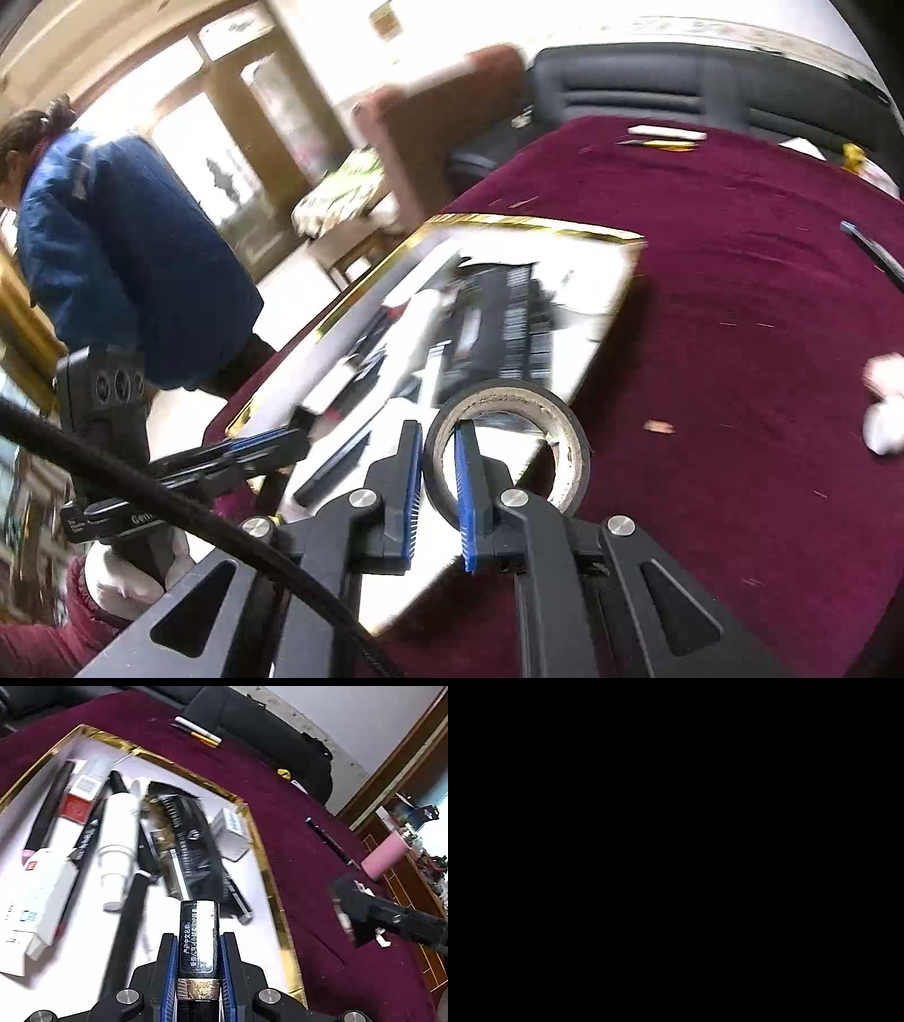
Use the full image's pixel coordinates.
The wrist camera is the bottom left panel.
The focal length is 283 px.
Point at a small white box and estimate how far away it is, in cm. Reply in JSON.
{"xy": [233, 831], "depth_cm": 28.0}
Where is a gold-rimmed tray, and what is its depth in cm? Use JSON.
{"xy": [83, 733], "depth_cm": 25.6}
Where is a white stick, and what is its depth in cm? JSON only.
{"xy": [198, 730], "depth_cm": 60.1}
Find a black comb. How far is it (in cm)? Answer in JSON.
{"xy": [189, 831], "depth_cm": 22.7}
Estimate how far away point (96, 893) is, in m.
0.18
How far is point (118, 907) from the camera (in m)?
0.18
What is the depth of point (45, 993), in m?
0.12
